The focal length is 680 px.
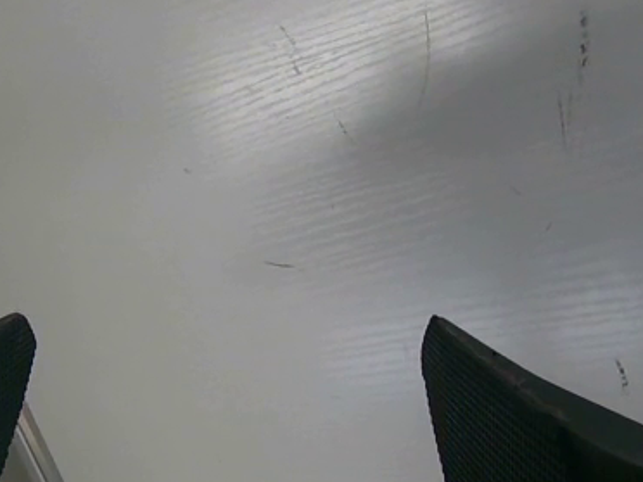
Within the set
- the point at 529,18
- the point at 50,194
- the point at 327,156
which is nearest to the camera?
the point at 529,18

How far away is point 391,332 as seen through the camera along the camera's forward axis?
0.301 meters

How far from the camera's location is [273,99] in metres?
0.280

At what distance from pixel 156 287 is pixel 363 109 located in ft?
0.432

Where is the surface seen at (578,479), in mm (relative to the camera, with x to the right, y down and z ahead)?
(29, 27, 80)

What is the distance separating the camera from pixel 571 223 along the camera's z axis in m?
0.268

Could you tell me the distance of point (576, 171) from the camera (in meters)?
0.261

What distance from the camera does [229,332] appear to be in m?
0.321

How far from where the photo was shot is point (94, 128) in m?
0.304

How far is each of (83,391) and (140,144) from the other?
14.5cm

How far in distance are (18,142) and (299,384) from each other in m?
0.179

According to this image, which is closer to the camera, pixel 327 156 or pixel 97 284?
pixel 327 156

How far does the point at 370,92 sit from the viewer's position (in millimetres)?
270

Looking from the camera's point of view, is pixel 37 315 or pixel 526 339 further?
pixel 37 315

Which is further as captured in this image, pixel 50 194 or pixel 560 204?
pixel 50 194

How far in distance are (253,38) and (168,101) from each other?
0.155ft

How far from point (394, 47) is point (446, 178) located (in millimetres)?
55

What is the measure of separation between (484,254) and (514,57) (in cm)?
7.6

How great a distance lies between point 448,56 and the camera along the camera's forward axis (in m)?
0.259

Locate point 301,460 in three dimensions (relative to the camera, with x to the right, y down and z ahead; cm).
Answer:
(-1.0, 10.9, 33.4)

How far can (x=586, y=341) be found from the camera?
0.922ft

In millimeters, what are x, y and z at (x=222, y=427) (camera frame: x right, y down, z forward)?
(-51, 95, 341)

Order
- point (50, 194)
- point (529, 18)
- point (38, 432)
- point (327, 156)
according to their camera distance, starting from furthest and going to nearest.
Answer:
point (38, 432) → point (50, 194) → point (327, 156) → point (529, 18)
